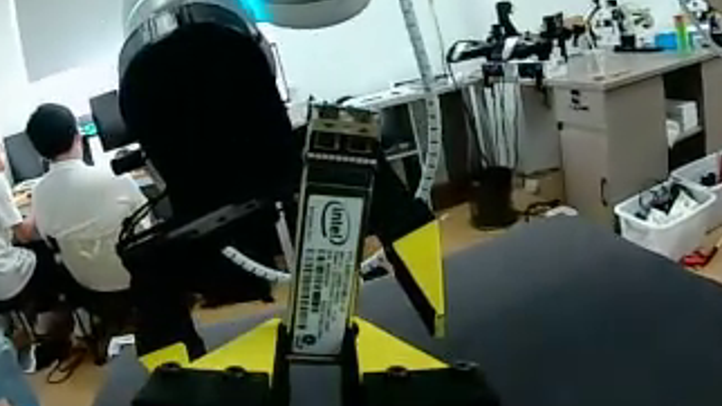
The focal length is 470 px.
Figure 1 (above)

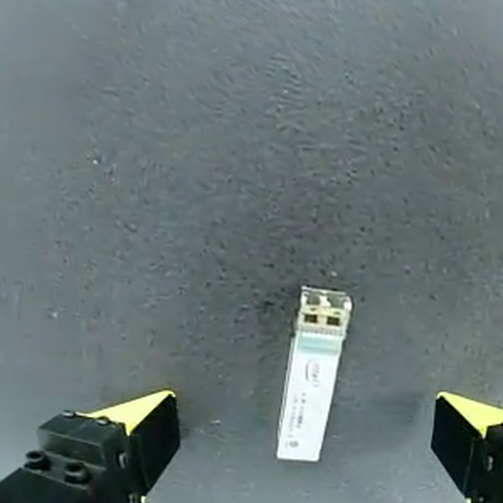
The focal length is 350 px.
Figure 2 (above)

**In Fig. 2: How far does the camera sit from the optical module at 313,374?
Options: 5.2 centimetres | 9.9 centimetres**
9.9 centimetres

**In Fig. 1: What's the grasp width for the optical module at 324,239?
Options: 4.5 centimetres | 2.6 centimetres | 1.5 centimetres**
1.5 centimetres

